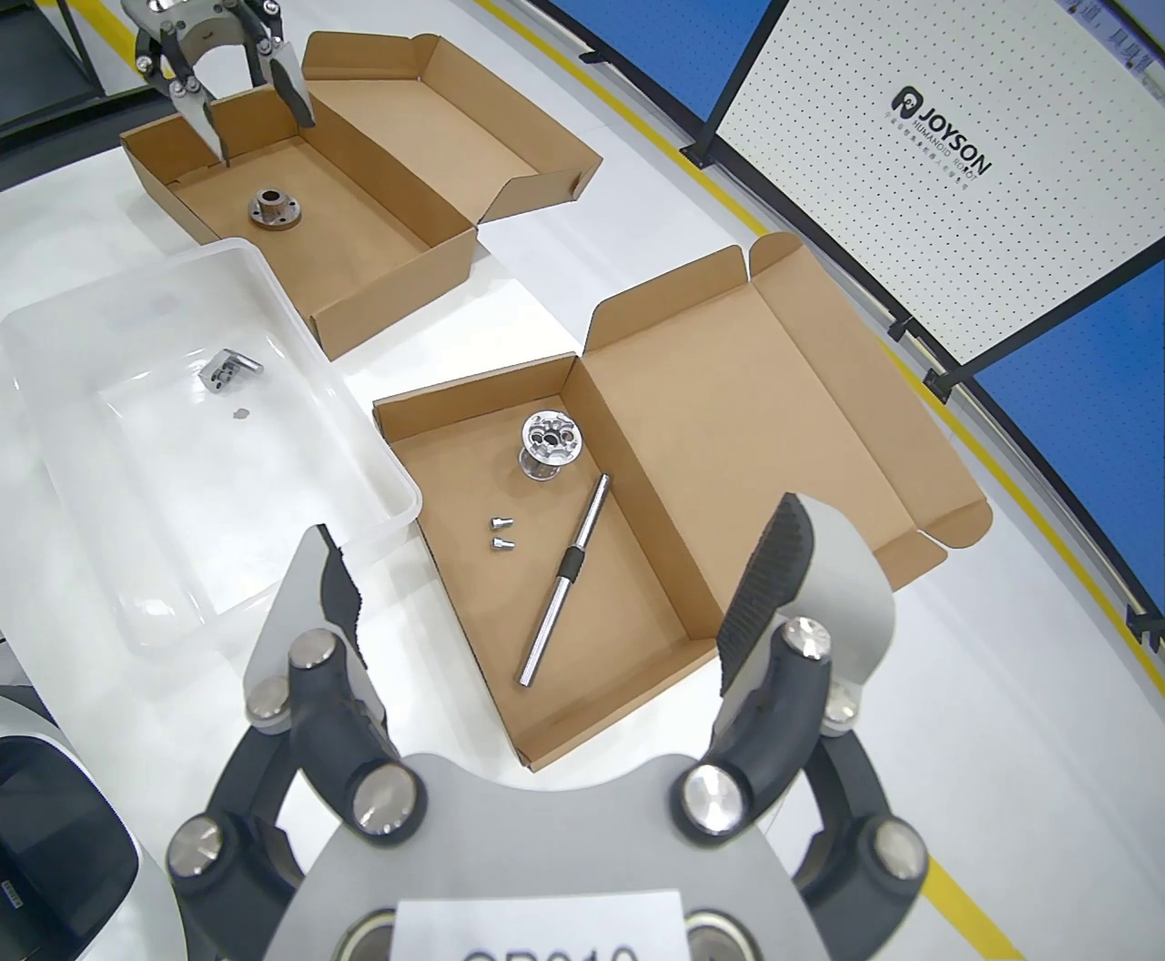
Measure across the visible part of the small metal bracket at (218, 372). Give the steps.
Actual size ≈ 4.4 cm
Edges: (201, 381), (247, 357)
Size in the image = √((247 − 201)² + (381 − 357)²) = 52 px
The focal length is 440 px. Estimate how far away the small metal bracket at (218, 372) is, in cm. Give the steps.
Distance = focal length × actual size / size in the image = 440 × 4.4 / 52 = 37.2 cm
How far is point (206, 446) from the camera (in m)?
0.38
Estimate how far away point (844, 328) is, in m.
0.44
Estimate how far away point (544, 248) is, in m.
1.40
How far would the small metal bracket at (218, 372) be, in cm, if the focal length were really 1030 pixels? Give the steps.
Distance = focal length × actual size / size in the image = 1030 × 4.4 / 52 = 87.2 cm
